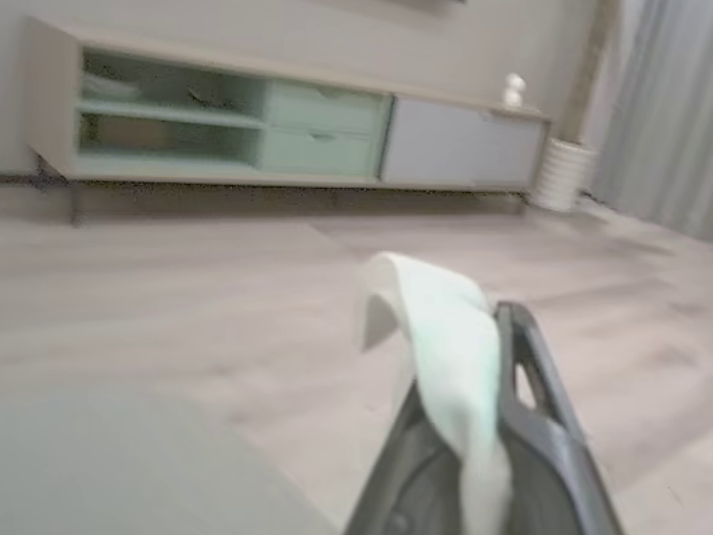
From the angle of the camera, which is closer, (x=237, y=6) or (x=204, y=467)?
(x=204, y=467)

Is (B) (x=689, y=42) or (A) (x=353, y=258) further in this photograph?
(B) (x=689, y=42)

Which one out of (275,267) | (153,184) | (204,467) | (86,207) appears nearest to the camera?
(204,467)

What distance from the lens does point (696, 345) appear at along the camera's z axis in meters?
1.878

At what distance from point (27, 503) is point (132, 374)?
0.870 metres

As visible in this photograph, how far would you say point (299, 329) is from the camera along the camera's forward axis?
155.6cm

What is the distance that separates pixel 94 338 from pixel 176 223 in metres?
0.757

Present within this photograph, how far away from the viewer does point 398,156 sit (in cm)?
240.7

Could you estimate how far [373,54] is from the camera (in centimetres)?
262.1

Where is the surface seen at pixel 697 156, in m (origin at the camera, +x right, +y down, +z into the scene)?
(1.822, -0.603, 3.302)

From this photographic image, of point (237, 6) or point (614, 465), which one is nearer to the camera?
point (614, 465)

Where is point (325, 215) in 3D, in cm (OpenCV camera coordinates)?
(-10.6, -18.9, 245.7)

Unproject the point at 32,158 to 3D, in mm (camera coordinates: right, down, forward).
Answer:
(-933, -318, 2128)

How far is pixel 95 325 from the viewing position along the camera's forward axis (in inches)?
56.87

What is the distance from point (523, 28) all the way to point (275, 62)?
136.8cm

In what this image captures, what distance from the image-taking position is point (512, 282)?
2.123 meters

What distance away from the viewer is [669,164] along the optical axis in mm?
3425

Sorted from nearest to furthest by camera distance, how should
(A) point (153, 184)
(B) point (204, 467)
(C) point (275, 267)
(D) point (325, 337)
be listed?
1. (B) point (204, 467)
2. (D) point (325, 337)
3. (C) point (275, 267)
4. (A) point (153, 184)

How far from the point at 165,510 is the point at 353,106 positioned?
1936 mm

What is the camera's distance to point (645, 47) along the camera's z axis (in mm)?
3484

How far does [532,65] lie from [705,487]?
2.429 metres

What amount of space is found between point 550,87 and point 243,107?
1.758 metres

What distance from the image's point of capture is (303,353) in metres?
1.458
